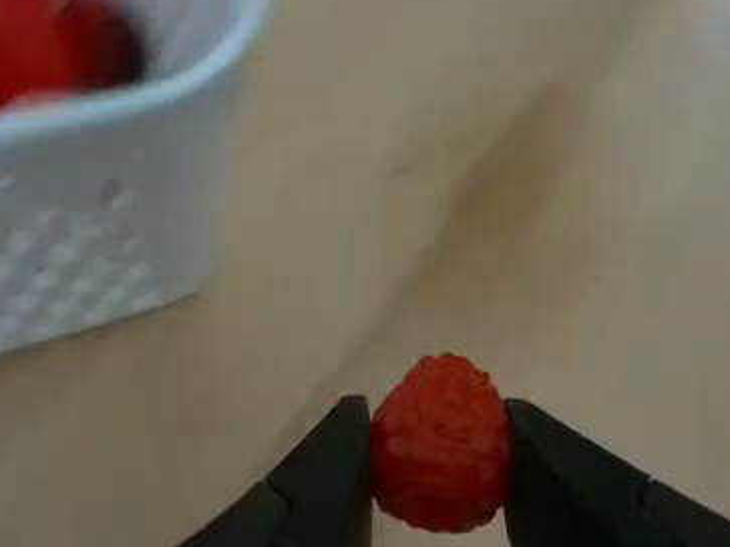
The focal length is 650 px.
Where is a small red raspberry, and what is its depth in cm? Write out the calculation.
Location: (441, 443)
Opposite edges: (441, 354), (441, 531)
Size in pixels = 531 - 354 = 177 px
Real size ~ 2.7 cm
Depth = focal length * real size / size in pixels = 650 * 2.7 / 177 = 9.9 cm
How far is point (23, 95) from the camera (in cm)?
15.8
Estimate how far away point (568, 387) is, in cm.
17.6
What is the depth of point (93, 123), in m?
0.08
